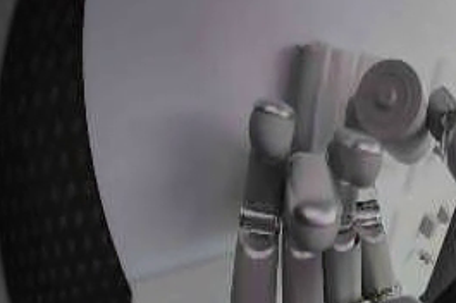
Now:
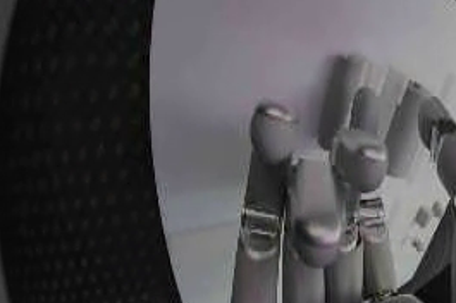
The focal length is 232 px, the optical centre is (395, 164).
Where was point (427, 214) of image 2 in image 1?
[432, 222]
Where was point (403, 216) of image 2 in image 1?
[406, 227]
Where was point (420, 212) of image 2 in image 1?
[424, 221]
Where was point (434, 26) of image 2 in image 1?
[414, 3]
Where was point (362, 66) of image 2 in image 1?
[324, 55]
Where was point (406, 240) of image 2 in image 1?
[412, 253]
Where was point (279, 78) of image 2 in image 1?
[225, 83]
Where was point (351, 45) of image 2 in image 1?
[312, 33]
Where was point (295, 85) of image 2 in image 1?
[246, 89]
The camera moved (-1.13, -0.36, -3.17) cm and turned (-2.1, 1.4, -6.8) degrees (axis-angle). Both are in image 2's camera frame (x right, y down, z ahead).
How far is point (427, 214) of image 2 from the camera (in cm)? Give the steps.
Match in image 1: (432, 222)
Lens distortion: too large to triangulate
Depth ≈ 30.8 cm
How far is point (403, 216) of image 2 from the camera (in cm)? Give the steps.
Match in image 1: (406, 227)
Lens distortion: too large to triangulate
Depth ≈ 29.7 cm
